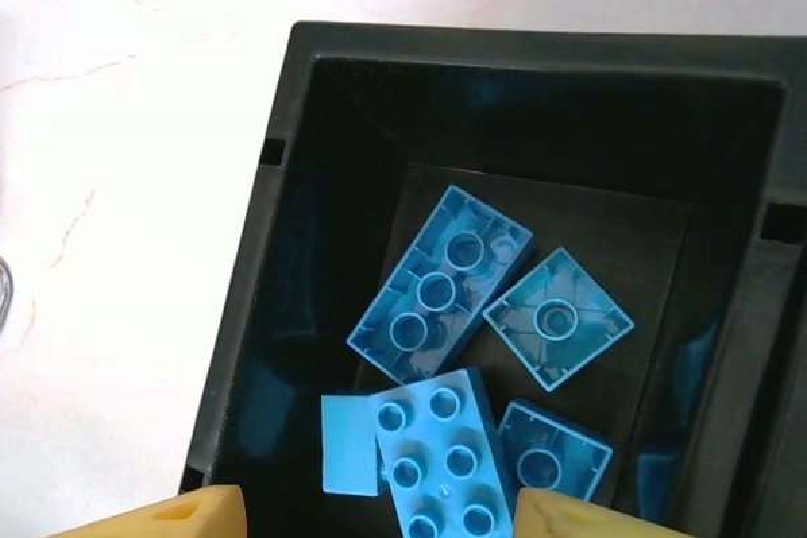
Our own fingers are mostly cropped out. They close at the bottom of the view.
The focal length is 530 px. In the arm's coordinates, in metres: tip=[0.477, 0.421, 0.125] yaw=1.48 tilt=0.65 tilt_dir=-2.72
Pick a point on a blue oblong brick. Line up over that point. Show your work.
Blue oblong brick: at (450, 492)
Going straight down, the gripper lands at: (453, 461)
Gap right in the image ≈ -0.002 m
Gap up in the image ≈ -0.009 m
Image right, in the arm's axes = (cos(yaw), sin(yaw)) = (cos(1.48), sin(1.48)) = (0.091, 0.996)
Image up, in the arm's axes = (-sin(yaw), cos(yaw)) = (-0.996, 0.091)
Move = gap right * image right + gap up * image up = -0.002 * (0.091, 0.996) + (-0.009) * (-0.996, 0.091) = (0.009, -0.003) m
Target = tip + move = (0.477, 0.421) + (0.009, -0.003) = (0.486, 0.418) m
Length of the move = sqrt(0.009^2 + (-0.003)^2) = 0.009 m
Already lined up (within 0.02 m)? 0.009 < 0.02, so yes
